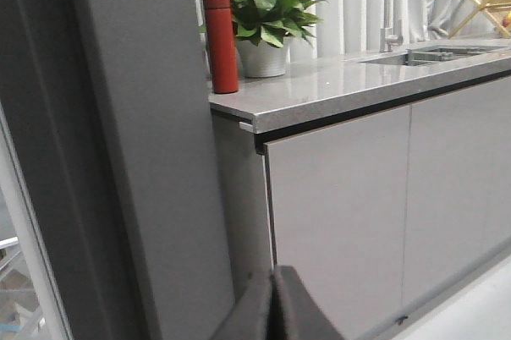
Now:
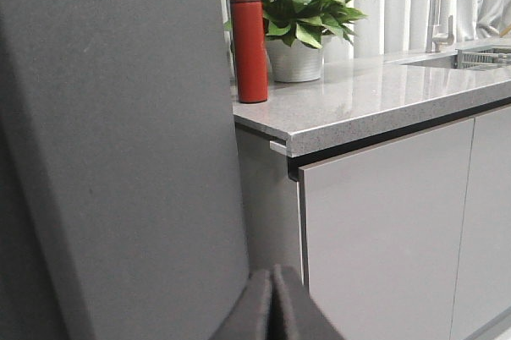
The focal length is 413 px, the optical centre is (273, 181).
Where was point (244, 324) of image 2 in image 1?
on the gripper
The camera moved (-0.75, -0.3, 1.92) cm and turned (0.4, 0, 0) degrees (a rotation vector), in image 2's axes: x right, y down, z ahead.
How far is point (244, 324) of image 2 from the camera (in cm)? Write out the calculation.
Same point in image 1: it moves with the camera, so can't triangulate
Depth by eye ≈ 8.3 cm
